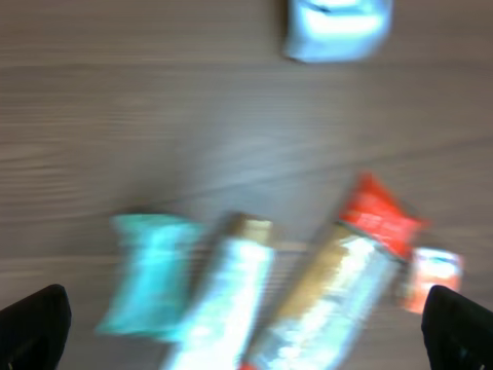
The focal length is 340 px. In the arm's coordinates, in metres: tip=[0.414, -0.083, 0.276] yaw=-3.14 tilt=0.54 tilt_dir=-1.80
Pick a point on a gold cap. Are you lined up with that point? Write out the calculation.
Gold cap: at (253, 227)
Going straight down, the gripper lands at: (206, 233)
Error right in the picture ≈ 0.045 m
Error up in the picture ≈ 0.010 m
Picture right, in the arm's axes = (cos(yaw), sin(yaw)) = (cos(-3.14), sin(-3.14)) = (-1.000, -0.002)
Picture up, in the arm's axes = (-sin(yaw), cos(yaw)) = (0.002, -1.000)
Move = error right × picture right + error up × picture up = 0.045 × (-1.000, -0.002) + 0.010 × (0.002, -1.000) = (-0.045, -0.010) m
New position = tip + move = (0.414, -0.083) + (-0.045, -0.010) = (0.369, -0.093) m
Length of the move = √((-0.045)² + (-0.010)²) = 0.046 m
Lined up (within 0.02 m)? 0.046 ≥ 0.02, so no
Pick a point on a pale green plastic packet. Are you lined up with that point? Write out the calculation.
Pale green plastic packet: at (159, 236)
Going straight down, the gripper lands at: (206, 233)
Error right in the picture ≈ -0.048 m
Error up in the picture ≈ -0.001 m
Picture right, in the arm's axes = (cos(yaw), sin(yaw)) = (cos(-3.14), sin(-3.14)) = (-1.000, -0.002)
Picture up, in the arm's axes = (-sin(yaw), cos(yaw)) = (0.002, -1.000)
Move = error right × picture right + error up × picture up = -0.048 × (-1.000, -0.002) + (-0.001) × (0.002, -1.000) = (0.048, 0.001) m
New position = tip + move = (0.414, -0.083) + (0.048, 0.001) = (0.462, -0.082) m
Length of the move = √(0.048² + 0.001²) = 0.048 m
Lined up (within 0.02 m)? 0.048 ≥ 0.02, so no
